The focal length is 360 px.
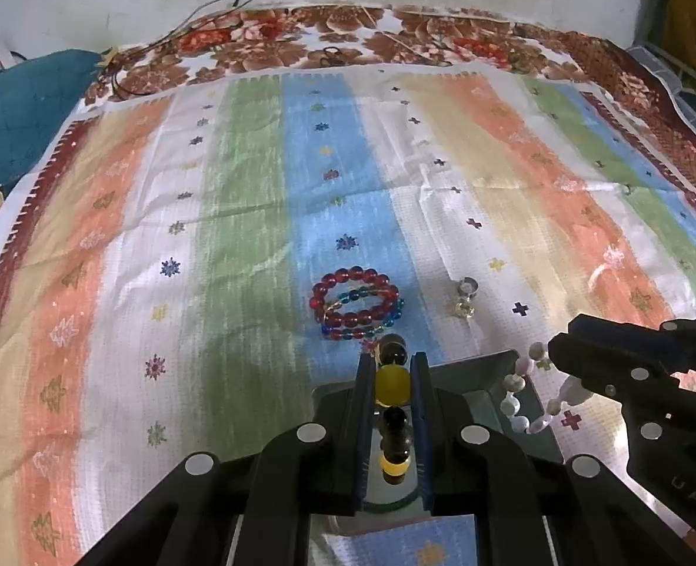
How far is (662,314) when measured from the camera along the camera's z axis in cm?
30.8

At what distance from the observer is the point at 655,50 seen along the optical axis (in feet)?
2.293

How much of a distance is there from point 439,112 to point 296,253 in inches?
14.28

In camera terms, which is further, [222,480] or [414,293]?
[414,293]

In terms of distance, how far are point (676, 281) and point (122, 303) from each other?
2.180ft

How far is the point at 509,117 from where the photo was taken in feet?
1.822

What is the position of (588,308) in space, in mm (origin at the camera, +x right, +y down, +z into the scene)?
(248, 28, 317)

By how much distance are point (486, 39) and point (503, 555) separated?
1016 mm

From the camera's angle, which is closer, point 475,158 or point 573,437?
point 573,437

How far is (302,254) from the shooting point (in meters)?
0.359

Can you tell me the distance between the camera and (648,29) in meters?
0.687

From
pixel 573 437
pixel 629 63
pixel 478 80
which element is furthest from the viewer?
pixel 629 63

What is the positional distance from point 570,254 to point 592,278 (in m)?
0.039

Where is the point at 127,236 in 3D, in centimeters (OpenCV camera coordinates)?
(-26.1, -5.2, 36.6)

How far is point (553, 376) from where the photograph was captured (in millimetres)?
268

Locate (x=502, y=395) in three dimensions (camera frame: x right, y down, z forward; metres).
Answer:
(0.111, 0.083, 0.237)

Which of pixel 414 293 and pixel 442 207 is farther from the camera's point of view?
pixel 442 207

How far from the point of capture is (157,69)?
2.111ft

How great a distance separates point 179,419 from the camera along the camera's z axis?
0.248m

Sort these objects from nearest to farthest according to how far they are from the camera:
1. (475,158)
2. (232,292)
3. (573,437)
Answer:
(573,437) < (232,292) < (475,158)

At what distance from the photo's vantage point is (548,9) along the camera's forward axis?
74.2 cm

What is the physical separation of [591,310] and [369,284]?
0.235 meters

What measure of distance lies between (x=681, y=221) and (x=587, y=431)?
471mm
